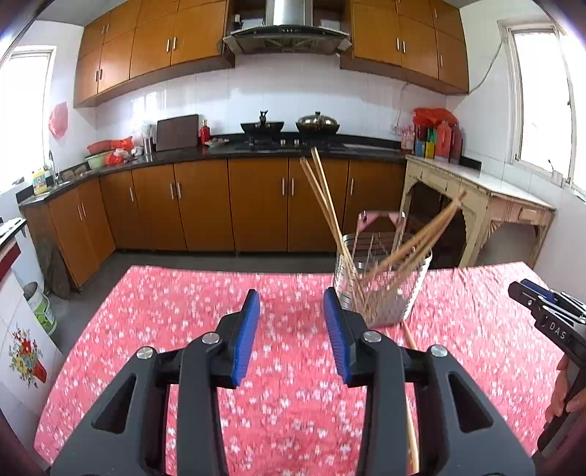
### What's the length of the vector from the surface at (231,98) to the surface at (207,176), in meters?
0.78 m

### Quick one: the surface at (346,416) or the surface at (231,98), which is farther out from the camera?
the surface at (231,98)

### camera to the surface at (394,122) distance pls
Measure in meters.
1.64 m

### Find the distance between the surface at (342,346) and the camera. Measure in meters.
0.08 m

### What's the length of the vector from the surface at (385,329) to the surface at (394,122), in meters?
1.91 m

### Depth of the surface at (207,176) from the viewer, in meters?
1.29 m

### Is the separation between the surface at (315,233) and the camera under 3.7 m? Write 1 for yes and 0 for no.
1

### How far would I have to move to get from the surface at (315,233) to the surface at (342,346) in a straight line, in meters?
1.44 m

